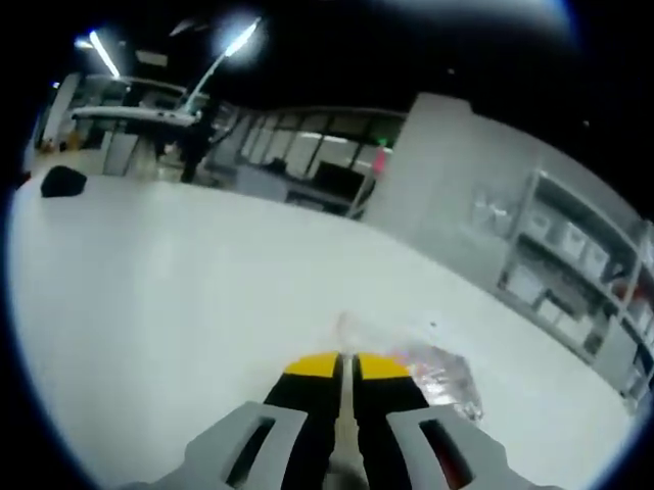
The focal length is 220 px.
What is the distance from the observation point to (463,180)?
246.8 centimetres

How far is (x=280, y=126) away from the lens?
453.3cm

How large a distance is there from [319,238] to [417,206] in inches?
106.84

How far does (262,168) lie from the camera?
2.159 metres

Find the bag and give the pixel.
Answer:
[433, 373]

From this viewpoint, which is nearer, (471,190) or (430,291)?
(430,291)

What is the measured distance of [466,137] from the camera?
237.4 cm

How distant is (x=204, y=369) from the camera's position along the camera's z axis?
0.080 meters

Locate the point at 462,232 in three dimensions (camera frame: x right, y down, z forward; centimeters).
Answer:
(160.0, -27.1, 247.3)

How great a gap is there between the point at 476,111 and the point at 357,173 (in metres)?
2.185

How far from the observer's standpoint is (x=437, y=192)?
2652 millimetres

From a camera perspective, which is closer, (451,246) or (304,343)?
(304,343)

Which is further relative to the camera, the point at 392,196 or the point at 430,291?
the point at 392,196

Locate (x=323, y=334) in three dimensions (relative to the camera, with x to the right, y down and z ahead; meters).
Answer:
(-0.012, 0.060, 0.151)

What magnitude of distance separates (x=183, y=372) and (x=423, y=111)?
3.728 meters

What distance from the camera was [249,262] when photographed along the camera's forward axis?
20.1 centimetres

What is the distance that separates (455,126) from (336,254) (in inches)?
129.62

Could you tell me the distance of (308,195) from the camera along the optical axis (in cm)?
219.7
